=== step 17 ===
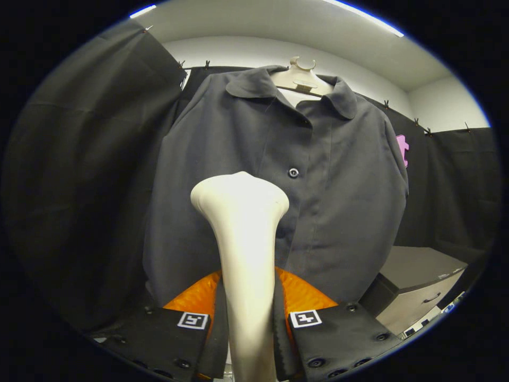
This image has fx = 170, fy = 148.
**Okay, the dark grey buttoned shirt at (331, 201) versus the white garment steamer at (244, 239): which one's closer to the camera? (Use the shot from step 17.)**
white garment steamer

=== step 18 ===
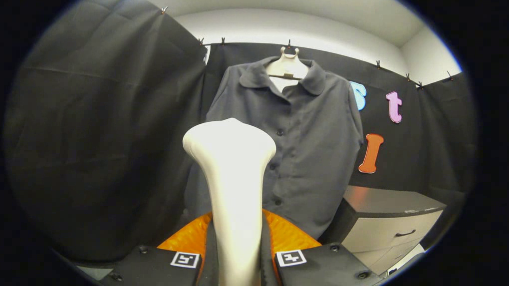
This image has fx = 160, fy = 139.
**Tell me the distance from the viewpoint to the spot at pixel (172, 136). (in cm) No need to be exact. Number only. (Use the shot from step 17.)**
23

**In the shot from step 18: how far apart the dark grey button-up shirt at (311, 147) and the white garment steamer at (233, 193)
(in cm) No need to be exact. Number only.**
33

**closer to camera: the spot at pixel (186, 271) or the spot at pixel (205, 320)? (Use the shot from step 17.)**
spot at pixel (205, 320)

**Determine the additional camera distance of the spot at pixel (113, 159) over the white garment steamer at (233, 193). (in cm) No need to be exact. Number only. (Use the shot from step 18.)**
41

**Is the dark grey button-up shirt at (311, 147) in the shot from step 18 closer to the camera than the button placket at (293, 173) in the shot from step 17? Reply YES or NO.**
NO

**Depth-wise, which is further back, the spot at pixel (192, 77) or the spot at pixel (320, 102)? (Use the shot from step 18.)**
spot at pixel (192, 77)

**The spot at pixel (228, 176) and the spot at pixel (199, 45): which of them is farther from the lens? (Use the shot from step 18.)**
spot at pixel (199, 45)

